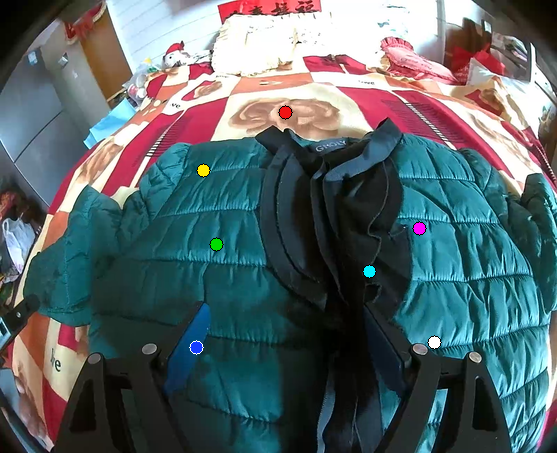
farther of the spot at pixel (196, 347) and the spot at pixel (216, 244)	spot at pixel (216, 244)
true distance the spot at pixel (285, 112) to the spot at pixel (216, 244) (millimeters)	287
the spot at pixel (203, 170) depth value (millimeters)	203
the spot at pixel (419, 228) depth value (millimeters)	141
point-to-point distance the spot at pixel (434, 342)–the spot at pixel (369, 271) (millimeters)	64
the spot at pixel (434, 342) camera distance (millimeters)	96
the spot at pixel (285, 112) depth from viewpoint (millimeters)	316
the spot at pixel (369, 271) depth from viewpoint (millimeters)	123
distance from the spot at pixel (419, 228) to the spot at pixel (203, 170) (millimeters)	208
